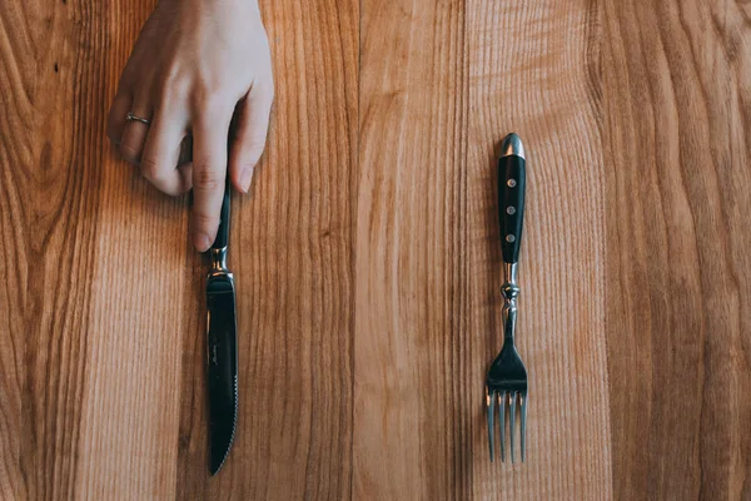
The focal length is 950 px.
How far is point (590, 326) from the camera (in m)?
0.583
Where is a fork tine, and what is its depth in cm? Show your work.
Pixel: (502, 423)
Edge pixels: (501, 392), (503, 461)
Span in the image = √((503 − 501)² + (461 − 392)²) = 69 px
Actual span ≈ 4.1 cm
Depth = focal length × actual span ÷ span in the image = 950 × 4.1 ÷ 69 = 56.4 cm
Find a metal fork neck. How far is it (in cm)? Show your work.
Pixel: (510, 299)
Edge pixels: (508, 341), (510, 263)
Span in the image = √((510 − 508)² + (341 − 263)²) = 78 px
Actual span ≈ 4.7 cm
Depth = focal length × actual span ÷ span in the image = 950 × 4.7 ÷ 78 = 57.2 cm
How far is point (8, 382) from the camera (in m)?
0.579
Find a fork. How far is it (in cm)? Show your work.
Pixel: (508, 358)
Edge pixels: (503, 459), (513, 135)
Span in the image = √((513 − 503)² + (459 − 135)²) = 324 px
Actual span ≈ 19.7 cm
Depth = focal length × actual span ÷ span in the image = 950 × 19.7 ÷ 324 = 57.8 cm
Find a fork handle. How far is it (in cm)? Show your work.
Pixel: (511, 197)
Edge pixels: (510, 262), (512, 134)
Span in the image = √((512 − 510)² + (262 − 134)²) = 128 px
Actual span ≈ 7.9 cm
Depth = focal length × actual span ÷ span in the image = 950 × 7.9 ÷ 128 = 58.6 cm
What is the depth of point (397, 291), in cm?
59.0
